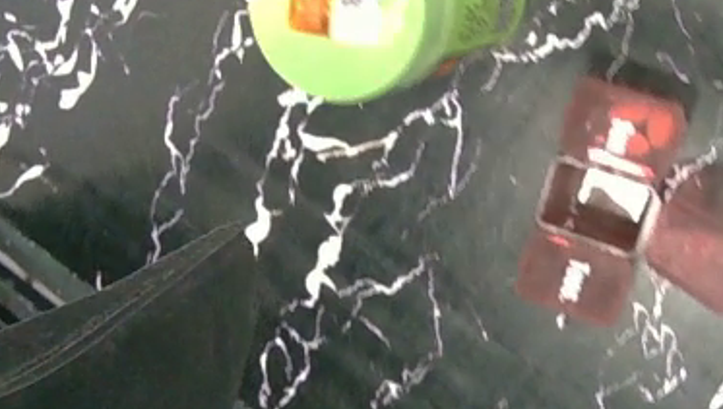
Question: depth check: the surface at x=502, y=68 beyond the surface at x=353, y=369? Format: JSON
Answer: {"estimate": false}

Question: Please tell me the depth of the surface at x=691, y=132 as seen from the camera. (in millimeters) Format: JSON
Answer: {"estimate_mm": 286}

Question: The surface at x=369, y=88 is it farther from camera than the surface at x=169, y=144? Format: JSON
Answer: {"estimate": false}

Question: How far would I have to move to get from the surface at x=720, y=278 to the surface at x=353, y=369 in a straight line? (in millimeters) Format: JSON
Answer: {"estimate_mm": 168}

